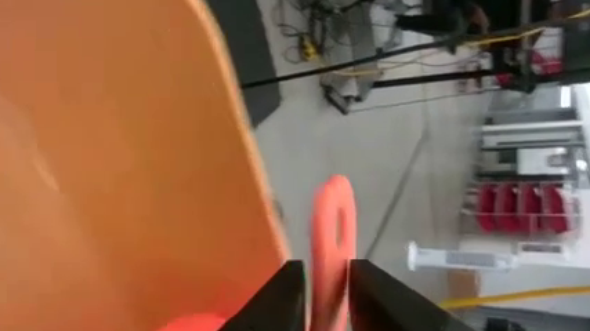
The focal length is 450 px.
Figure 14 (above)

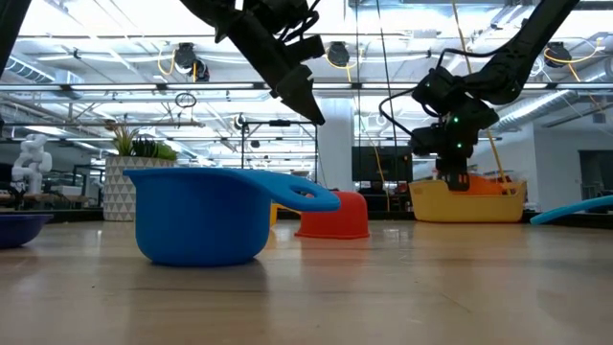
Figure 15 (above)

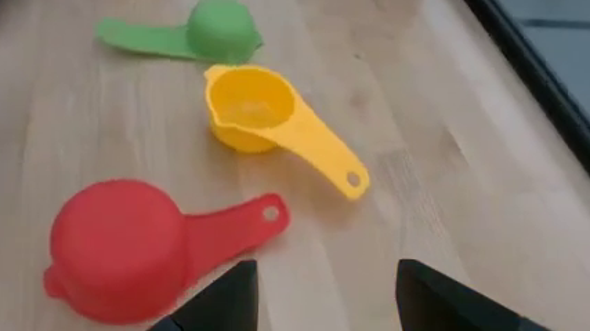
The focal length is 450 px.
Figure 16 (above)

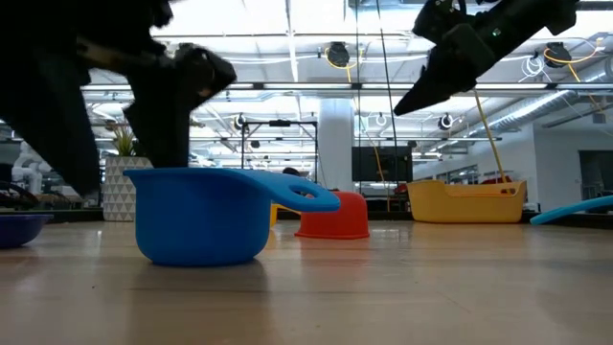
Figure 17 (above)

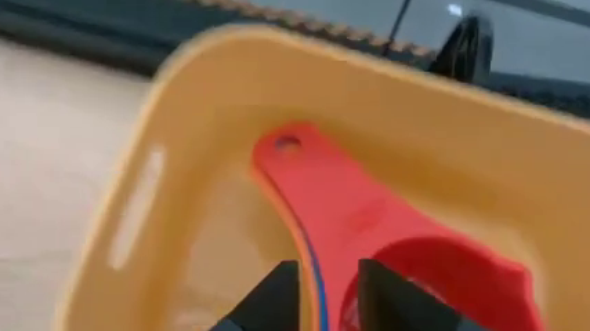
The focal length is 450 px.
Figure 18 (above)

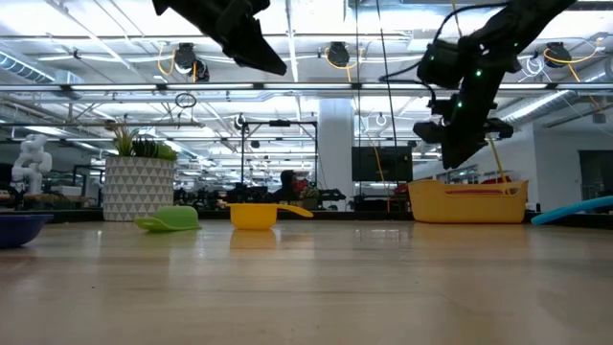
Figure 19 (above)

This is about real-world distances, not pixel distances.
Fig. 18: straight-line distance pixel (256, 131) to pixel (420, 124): 0.07 m
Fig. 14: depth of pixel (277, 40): 2.01 m
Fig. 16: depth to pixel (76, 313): 0.23 m
